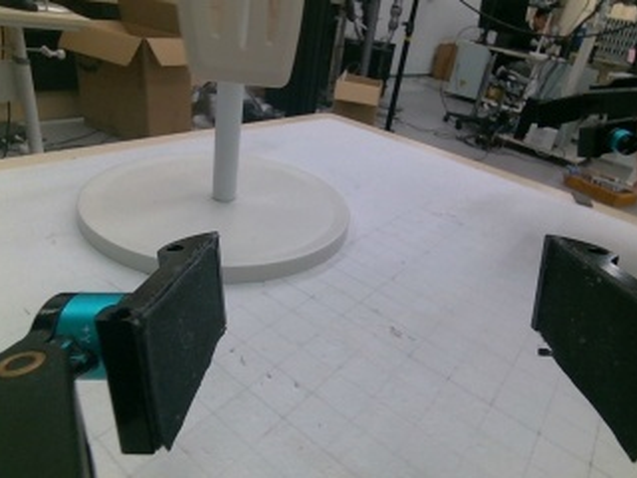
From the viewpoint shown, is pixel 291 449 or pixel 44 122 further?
pixel 44 122

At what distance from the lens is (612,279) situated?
0.243ft

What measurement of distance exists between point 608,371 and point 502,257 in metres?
0.305

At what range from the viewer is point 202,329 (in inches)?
3.51

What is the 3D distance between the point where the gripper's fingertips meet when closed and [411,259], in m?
0.230

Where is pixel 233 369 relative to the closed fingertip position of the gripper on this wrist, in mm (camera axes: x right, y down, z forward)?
(-56, 58, 100)

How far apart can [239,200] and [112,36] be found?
1945mm

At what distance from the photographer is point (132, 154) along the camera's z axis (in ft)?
1.457

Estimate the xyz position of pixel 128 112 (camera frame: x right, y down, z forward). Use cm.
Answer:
(-90.3, -60.3, 207.6)

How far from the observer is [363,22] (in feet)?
10.884

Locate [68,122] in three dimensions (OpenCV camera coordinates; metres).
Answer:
(-1.261, -0.590, 2.212)

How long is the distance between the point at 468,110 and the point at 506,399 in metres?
4.074

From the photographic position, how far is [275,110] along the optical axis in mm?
2355

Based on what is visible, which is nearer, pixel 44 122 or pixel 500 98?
pixel 44 122

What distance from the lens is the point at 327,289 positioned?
28.3 centimetres

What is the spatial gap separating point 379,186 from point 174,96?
191.9 centimetres

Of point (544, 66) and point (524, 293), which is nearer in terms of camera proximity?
point (524, 293)

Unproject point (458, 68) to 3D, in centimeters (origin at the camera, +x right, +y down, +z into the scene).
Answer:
(128.9, -156.0, 388.3)

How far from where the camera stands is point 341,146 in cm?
56.9

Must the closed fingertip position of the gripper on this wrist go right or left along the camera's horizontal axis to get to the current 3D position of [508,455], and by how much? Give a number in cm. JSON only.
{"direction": "right", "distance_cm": 7.1}

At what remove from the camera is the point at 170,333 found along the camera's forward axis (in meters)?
0.074

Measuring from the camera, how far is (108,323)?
65mm

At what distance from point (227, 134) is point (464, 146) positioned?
3115mm

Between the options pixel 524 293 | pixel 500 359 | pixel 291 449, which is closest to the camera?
pixel 291 449

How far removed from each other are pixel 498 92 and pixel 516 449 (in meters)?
3.903

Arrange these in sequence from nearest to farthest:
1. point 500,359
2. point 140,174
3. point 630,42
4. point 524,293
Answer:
point 500,359
point 524,293
point 140,174
point 630,42

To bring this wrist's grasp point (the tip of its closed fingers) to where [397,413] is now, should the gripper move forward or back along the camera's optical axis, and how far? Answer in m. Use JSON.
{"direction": "forward", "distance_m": 0.090}
